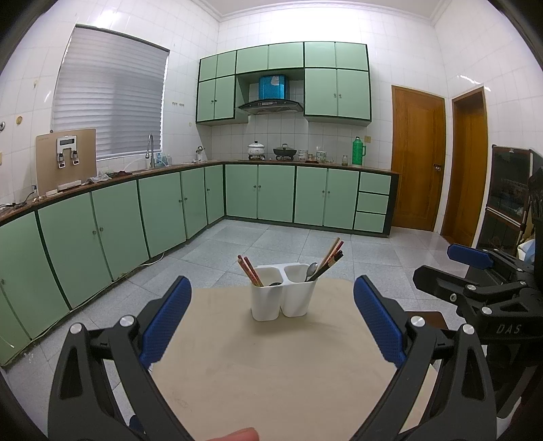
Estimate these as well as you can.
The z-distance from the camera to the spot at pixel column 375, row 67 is 6.7 feet.
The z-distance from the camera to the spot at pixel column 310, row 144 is 8.8 feet.
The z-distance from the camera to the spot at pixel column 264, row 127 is 9.2 feet.
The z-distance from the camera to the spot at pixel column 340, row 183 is 7.3 feet.
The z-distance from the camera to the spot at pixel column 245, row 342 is 1.3 feet.
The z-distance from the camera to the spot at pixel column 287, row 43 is 6.3 feet.
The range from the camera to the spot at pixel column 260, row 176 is 8.2 feet.
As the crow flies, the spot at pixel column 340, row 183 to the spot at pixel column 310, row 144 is 2.7 feet.
